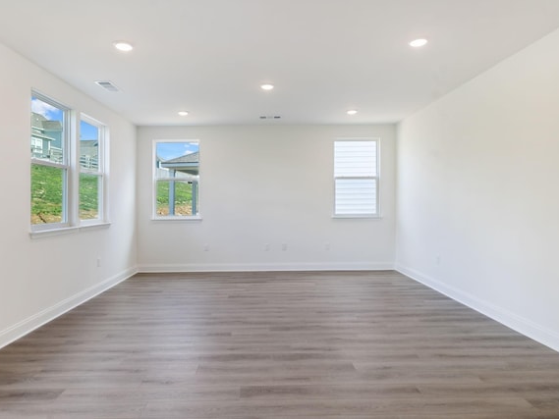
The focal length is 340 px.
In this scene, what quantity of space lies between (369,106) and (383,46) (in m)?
1.89

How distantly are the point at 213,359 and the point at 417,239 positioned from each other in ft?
12.4

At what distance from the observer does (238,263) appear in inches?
234

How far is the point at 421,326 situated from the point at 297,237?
9.67 ft

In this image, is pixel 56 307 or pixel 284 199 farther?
pixel 284 199

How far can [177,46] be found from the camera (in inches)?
113

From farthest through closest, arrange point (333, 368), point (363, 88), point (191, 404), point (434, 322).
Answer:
point (363, 88), point (434, 322), point (333, 368), point (191, 404)

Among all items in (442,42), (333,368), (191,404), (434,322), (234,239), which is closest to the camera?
(191,404)

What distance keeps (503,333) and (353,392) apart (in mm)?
1869

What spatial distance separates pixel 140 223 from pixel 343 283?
3.59m

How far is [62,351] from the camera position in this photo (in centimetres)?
271

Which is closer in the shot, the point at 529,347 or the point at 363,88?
the point at 529,347

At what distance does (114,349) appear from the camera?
275cm

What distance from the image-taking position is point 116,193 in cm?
508

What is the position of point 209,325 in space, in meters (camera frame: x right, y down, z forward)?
(-0.69, 1.14, 3.31)

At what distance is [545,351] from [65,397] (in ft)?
11.6

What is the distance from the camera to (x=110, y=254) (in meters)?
4.87

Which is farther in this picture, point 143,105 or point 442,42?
point 143,105

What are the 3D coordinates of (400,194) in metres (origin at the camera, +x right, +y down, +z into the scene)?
(2.08, -0.25, 5.83)

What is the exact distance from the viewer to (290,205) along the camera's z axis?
19.6 feet

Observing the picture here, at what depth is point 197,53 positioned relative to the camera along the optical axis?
3025mm

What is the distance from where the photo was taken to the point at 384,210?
19.8ft

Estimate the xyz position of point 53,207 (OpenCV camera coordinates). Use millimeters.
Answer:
(-2484, -22, 3663)
